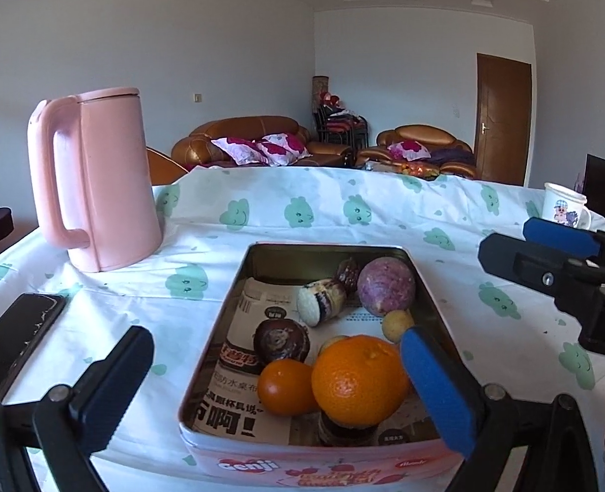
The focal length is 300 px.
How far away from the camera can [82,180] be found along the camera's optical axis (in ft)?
0.850

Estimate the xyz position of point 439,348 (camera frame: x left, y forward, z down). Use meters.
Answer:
(-0.047, 0.091, 0.034)

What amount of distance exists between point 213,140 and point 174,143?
391 mm

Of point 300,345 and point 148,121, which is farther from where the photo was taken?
point 148,121

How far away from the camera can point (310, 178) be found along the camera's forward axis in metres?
0.489

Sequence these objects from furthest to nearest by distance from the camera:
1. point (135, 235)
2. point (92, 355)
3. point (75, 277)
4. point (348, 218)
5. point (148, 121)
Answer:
point (148, 121) > point (348, 218) > point (135, 235) > point (75, 277) > point (92, 355)

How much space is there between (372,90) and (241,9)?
2.289m

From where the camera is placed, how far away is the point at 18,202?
1363mm

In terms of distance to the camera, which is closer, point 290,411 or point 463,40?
point 290,411

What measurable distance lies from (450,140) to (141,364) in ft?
13.889

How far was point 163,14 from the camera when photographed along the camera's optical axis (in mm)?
1938

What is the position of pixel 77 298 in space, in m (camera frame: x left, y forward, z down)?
(0.225, 0.238, 0.055)

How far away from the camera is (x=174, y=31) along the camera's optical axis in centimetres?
210.8

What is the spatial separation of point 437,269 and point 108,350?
1.117 feet

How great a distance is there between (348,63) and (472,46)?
1.995 m

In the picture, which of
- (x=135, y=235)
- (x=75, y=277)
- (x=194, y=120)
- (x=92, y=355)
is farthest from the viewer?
(x=194, y=120)

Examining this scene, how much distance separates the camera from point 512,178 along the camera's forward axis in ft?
11.599

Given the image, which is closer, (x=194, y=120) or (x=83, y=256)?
(x=83, y=256)

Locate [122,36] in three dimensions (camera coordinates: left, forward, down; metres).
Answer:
(1.439, 1.696, -1.743)

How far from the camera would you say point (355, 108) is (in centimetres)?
431.0

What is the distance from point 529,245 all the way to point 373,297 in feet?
0.461

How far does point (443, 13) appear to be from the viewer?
10.059 feet

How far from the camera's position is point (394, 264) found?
235 millimetres
